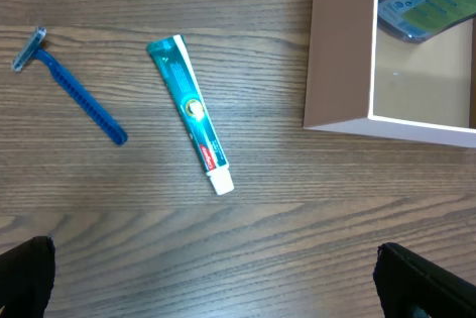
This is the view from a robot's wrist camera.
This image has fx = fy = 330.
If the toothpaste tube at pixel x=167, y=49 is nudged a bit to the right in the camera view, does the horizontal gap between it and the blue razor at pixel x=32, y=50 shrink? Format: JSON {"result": "no"}
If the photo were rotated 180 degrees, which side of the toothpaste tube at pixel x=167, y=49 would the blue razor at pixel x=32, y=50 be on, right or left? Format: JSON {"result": "right"}
